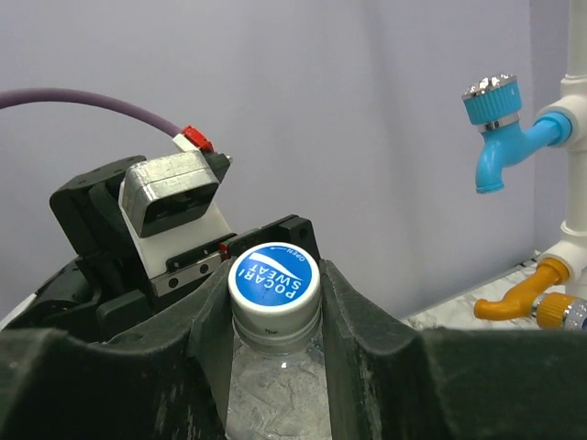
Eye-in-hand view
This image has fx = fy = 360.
Depth to point [393, 31], please. Use centimetres. Round it. -> 57 centimeters.
Guess how far point [227, 239] is from the lens. Use centimetres. Round it. -> It's roughly 22 centimeters from the lens.
How far is point [469, 318] from where the picture was taken, in centimetres? Round it. -> I'd say 70 centimeters.
distance from camera to point [20, 138], in centimetres? Round it. -> I'd say 49 centimeters.
How far away does point [280, 169] sit from the point where this was shot, in centimetres? Round it. -> The camera is 60 centimeters from point [280, 169].
Point [411, 63] — depth, in centimetres? Round it. -> Around 60 centimeters.
So how far away from us is point [97, 270] in this picture, in centimetres? Round it. -> 26 centimeters from the camera.
